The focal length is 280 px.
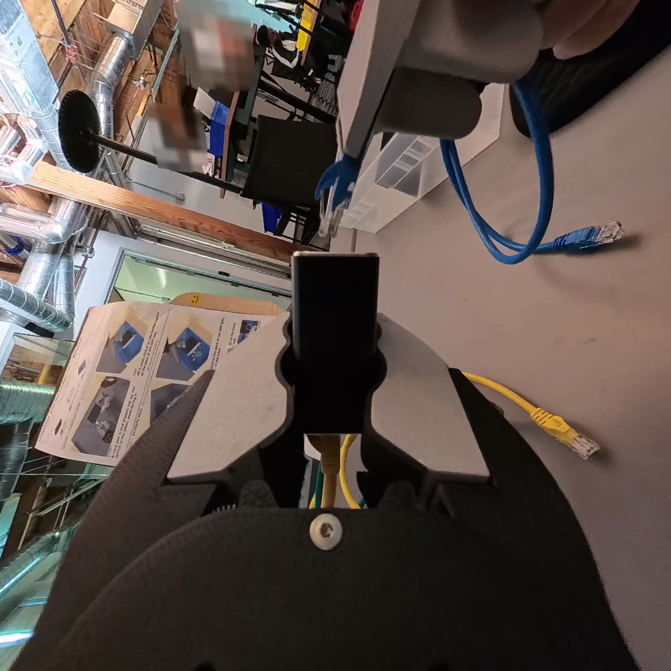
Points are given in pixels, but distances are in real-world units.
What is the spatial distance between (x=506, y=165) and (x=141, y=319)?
601 millimetres

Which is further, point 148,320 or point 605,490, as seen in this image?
point 148,320

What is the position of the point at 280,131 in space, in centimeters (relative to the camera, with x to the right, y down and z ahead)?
(-21.8, -80.7, 111.2)

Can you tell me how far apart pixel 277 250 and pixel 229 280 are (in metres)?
1.47

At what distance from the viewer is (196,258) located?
4115 mm

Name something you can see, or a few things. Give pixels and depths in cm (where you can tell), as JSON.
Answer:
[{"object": "black switch", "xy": [334, 326], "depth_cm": 9.0}, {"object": "blue plug", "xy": [336, 196], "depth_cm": 11.3}, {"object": "yellow cord", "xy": [328, 468]}, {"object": "loose yellow plug", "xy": [566, 432], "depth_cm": 18.4}, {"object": "clear bin", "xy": [410, 174]}]

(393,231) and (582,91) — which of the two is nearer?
(582,91)

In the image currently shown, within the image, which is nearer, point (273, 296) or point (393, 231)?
point (393, 231)

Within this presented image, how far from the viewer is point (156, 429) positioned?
0.239 ft

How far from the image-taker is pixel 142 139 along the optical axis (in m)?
4.78

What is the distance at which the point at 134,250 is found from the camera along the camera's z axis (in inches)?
148.78

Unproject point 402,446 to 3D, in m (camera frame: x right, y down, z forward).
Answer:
(0.016, 0.027, 0.068)

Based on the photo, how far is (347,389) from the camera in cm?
9.7

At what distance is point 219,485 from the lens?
62 mm

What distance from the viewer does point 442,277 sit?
1.126 ft

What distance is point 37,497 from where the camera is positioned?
14.146 feet

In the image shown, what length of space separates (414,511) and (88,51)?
5.79 meters

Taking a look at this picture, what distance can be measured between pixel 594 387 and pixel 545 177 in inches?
5.43
